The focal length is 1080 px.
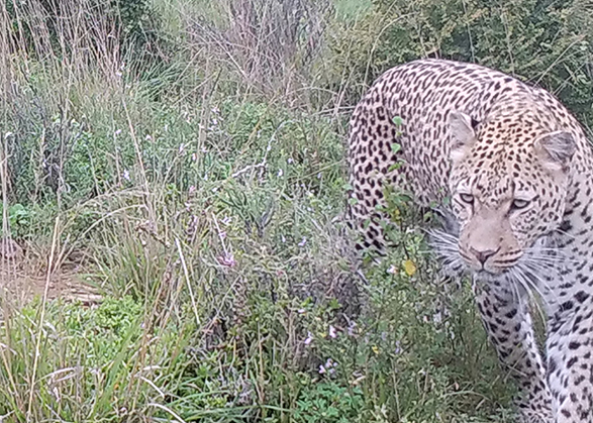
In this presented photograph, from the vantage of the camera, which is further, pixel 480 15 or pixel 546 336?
pixel 480 15

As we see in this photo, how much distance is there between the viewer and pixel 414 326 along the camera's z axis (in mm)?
4059

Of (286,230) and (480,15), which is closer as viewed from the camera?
(286,230)

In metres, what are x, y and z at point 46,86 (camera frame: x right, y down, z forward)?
(-1.43, -0.72, 6.17)

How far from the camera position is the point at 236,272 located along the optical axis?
407cm

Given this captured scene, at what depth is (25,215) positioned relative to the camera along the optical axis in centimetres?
529

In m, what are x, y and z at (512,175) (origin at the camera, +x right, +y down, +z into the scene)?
(0.75, -0.13, 3.83)

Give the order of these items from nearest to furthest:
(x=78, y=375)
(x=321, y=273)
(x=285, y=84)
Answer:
(x=78, y=375), (x=321, y=273), (x=285, y=84)

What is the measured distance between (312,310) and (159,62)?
14.5 feet

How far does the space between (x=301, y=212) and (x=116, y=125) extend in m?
1.77

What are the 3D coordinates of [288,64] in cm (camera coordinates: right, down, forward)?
(-6, -104, 765)

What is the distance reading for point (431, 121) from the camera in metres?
4.64

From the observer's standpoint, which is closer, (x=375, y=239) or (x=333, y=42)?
(x=375, y=239)

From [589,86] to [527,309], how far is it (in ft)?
10.4

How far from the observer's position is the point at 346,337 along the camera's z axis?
3992 mm

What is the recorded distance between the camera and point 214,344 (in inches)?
159

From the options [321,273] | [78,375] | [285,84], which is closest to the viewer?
[78,375]

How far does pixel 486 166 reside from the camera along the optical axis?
12.8 ft

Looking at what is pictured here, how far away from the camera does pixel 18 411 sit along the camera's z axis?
11.3 ft

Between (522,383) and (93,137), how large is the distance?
2680 millimetres

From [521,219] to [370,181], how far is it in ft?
3.81

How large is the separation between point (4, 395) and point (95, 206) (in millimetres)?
1766

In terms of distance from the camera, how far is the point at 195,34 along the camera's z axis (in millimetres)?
7808
